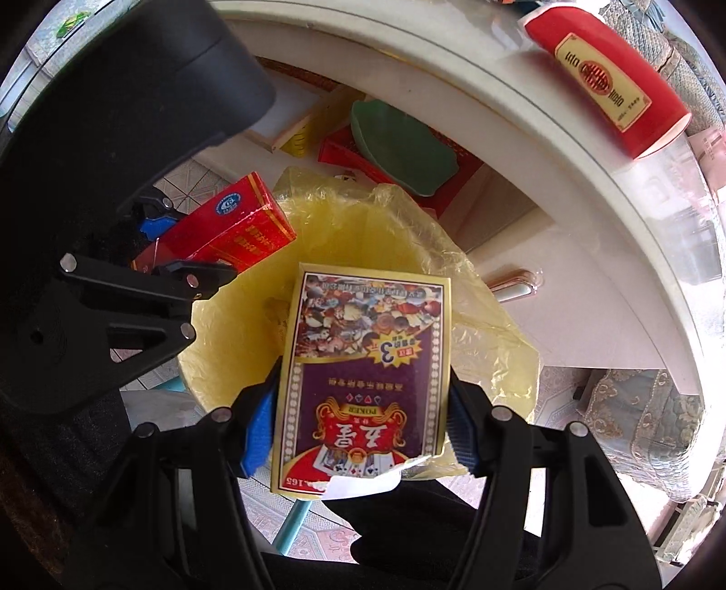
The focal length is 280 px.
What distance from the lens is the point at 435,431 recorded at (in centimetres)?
8.6

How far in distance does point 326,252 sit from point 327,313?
0.20 metres

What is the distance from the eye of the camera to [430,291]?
103 millimetres

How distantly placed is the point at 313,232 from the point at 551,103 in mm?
227

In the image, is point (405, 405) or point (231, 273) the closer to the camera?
point (405, 405)

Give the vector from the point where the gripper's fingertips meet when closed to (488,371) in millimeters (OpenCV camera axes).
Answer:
(93, 24, 61)

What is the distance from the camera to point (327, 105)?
0.35 metres

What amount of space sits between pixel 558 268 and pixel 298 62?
0.802ft

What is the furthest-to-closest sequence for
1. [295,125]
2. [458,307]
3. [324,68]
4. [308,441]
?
[295,125], [458,307], [324,68], [308,441]

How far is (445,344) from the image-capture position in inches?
3.79

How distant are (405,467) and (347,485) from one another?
0.02 metres

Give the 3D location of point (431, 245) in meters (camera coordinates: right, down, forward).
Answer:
(0.057, -0.038, 0.228)

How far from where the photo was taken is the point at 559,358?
0.35 metres

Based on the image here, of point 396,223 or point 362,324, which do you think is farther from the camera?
point 396,223

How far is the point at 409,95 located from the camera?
0.10m

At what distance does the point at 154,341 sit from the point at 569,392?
32.20 inches

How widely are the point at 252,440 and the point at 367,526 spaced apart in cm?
31.8

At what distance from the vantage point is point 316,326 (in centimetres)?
9.9

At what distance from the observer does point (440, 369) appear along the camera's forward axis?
0.307ft

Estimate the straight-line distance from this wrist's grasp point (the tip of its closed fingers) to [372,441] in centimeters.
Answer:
4.6

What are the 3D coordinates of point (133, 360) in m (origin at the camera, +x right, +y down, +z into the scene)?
(-0.079, 0.024, 0.070)

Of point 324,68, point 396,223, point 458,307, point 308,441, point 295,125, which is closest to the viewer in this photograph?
point 308,441

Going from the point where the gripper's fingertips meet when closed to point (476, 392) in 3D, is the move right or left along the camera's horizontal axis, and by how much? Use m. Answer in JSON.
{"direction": "right", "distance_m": 0.038}

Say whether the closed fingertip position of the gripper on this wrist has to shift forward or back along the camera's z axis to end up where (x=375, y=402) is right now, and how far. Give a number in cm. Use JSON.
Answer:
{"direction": "back", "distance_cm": 3.9}

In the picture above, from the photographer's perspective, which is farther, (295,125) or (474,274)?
(295,125)

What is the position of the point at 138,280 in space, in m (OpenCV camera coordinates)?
(-0.085, -0.004, 0.080)

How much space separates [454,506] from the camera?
0.25 m
